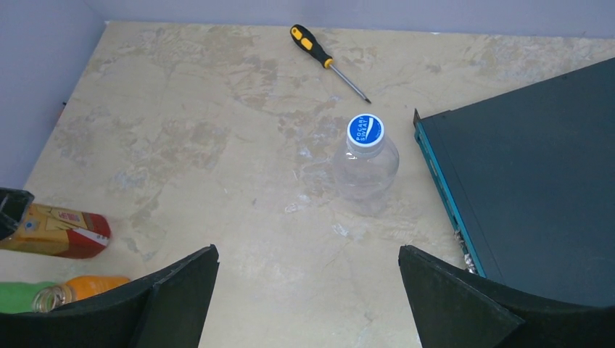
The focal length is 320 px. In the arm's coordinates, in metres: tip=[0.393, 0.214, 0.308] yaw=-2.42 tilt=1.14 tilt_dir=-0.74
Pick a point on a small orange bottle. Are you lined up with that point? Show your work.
Small orange bottle: pixel (84, 286)
Spot straight below the gripper: (361, 289)
Gap right in the image ≈ -0.351 m
Gap up in the image ≈ 0.004 m
Image right, in the arm's axes = (cos(yaw), sin(yaw)) = (cos(-2.42), sin(-2.42)) = (-0.751, -0.661)
Image up, in the arm's axes = (-sin(yaw), cos(yaw)) = (0.661, -0.751)
Move = gap right × image right + gap up × image up = -0.351 × (-0.751, -0.661) + 0.004 × (0.661, -0.751) = (0.266, 0.229) m
Target = tip + move = (0.393, 0.214) + (0.266, 0.229) = (0.659, 0.443) m
Distance to move = √(0.266² + 0.229²) = 0.351 m
Lined up (within 0.02 m)? 0.351 ≥ 0.02, so no
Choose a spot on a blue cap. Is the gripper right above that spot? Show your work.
Blue cap: pixel (365, 127)
Spot straight below the gripper: (361, 289)
Gap right in the image ≈ 0.029 m
Gap up in the image ≈ 0.108 m
Image right, in the arm's axes = (cos(yaw), sin(yaw)) = (cos(-2.42), sin(-2.42)) = (-0.751, -0.661)
Image up, in the arm's axes = (-sin(yaw), cos(yaw)) = (0.661, -0.751)
Move = gap right × image right + gap up × image up = 0.029 × (-0.751, -0.661) + 0.108 × (0.661, -0.751) = (0.050, -0.100) m
Target = tip + move = (0.393, 0.214) + (0.050, -0.100) = (0.443, 0.114) m
Distance to move = √(0.050² + (-0.100)²) = 0.112 m
Lined up (within 0.02 m)? 0.112 ≥ 0.02, so no
